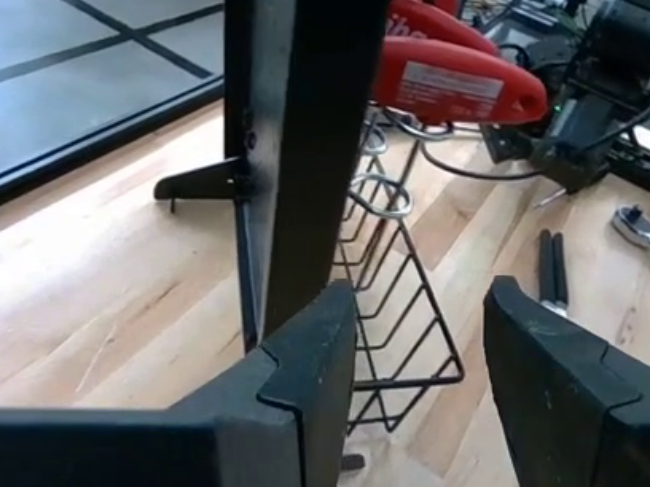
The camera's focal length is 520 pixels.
how far to the red handle at [448, 83] from the fingertips

0.085m away.

